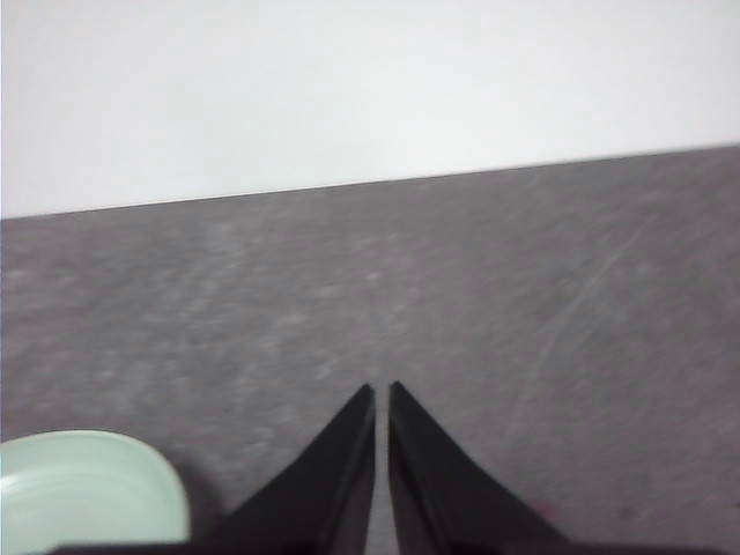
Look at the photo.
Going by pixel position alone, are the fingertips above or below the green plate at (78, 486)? above
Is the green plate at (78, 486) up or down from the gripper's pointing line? down
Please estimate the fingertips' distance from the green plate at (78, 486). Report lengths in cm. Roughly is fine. 25cm
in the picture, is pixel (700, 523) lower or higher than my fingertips lower
